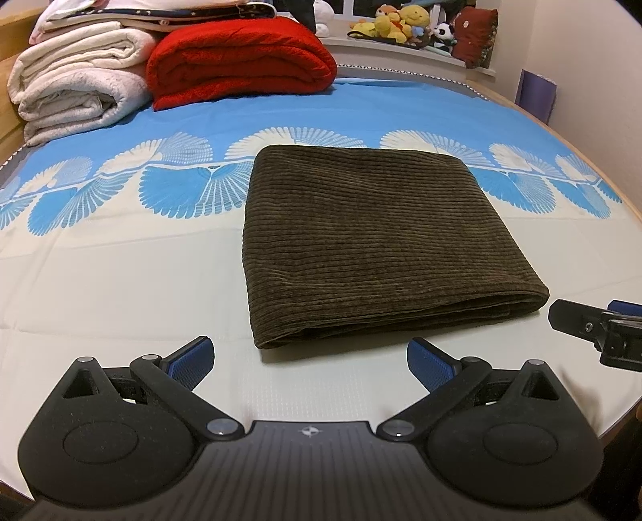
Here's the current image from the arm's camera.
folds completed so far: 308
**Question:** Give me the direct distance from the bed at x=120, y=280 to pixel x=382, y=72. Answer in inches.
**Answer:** 53.7 inches.

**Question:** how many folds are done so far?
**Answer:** 308 folds have been completed so far.

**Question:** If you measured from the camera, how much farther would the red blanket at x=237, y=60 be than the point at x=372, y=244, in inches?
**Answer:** 15.7 inches.

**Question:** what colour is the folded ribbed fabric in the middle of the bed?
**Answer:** It's dark brown.

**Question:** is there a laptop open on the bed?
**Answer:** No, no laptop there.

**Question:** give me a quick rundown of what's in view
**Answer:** A dark, ribbed piece of fabric lies folded on a bed with a patterned sheet. More folded bedding is stacked at the back left, and some stuffed toys sit on a ledge behind the bed. Black gripper jaws are in the foreground.

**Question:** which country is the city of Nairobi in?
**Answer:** Nairobi is in Kenya.

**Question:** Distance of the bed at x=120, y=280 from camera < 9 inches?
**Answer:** No.

